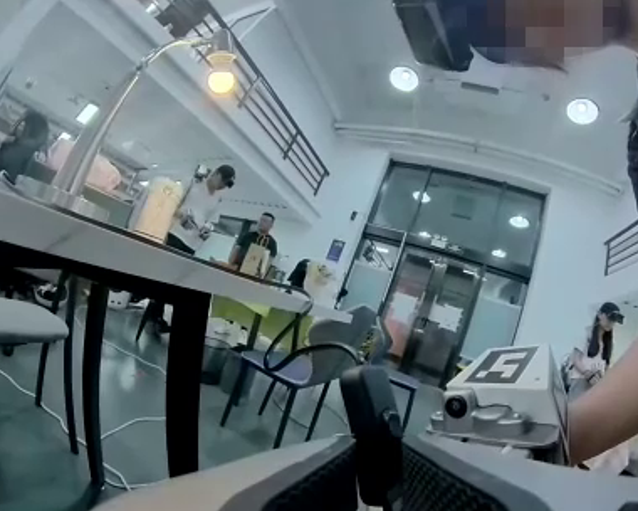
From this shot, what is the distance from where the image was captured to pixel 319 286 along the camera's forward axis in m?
4.978

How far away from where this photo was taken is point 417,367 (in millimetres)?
4106

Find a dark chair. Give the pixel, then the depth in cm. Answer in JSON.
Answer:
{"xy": [291, 375], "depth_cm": 102.2}

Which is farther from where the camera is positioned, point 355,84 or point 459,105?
point 355,84

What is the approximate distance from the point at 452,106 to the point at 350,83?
2138mm

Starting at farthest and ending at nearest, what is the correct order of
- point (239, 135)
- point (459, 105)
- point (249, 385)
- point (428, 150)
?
point (428, 150)
point (459, 105)
point (239, 135)
point (249, 385)

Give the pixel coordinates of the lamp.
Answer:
(224, 74)

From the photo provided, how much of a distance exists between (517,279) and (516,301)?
1.407ft

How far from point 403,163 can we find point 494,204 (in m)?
2.201

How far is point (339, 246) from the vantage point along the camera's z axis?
5.249 meters

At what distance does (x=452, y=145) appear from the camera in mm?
4729

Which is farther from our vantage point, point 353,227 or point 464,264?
point 353,227

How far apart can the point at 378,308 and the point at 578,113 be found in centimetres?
493.3

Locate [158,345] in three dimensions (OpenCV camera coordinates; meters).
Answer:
(-1.348, 0.665, 1.917)

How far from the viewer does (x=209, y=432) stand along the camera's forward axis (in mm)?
1013

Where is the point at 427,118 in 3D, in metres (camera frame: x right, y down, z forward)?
(2.109, -2.982, 4.931)

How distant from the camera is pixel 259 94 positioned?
154.39 inches

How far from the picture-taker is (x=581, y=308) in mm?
2927

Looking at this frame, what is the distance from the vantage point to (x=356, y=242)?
5.174 meters
